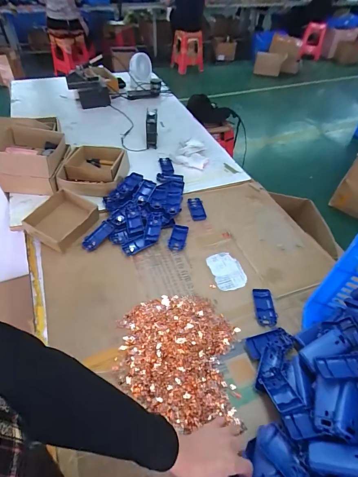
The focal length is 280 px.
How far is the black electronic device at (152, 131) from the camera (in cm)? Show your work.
Edge pixels: (151, 110), (151, 148)
Real size ≈ 15.0 cm
Size in pixels = 148 - 110 = 38 px
Depth = focal length × real size / size in pixels = 280 × 15.0 / 38 = 110.5 cm
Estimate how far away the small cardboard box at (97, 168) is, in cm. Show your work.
Edge pixels: (57, 171), (129, 171)
Real size ≈ 23.4 cm
Size in pixels = 129 - 57 = 72 px
Depth = focal length × real size / size in pixels = 280 × 23.4 / 72 = 91.0 cm
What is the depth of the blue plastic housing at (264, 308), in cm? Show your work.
Edge pixels: (261, 289), (268, 327)
Real size ≈ 9.3 cm
Size in pixels = √((268 - 261)² + (327 - 289)²) = 39 px
Depth = focal length × real size / size in pixels = 280 × 9.3 / 39 = 66.8 cm
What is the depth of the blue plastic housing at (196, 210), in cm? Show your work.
Edge pixels: (193, 198), (200, 221)
Real size ≈ 7.6 cm
Size in pixels = √((200 - 193)² + (221 - 198)²) = 24 px
Depth = focal length × real size / size in pixels = 280 × 7.6 / 24 = 88.7 cm
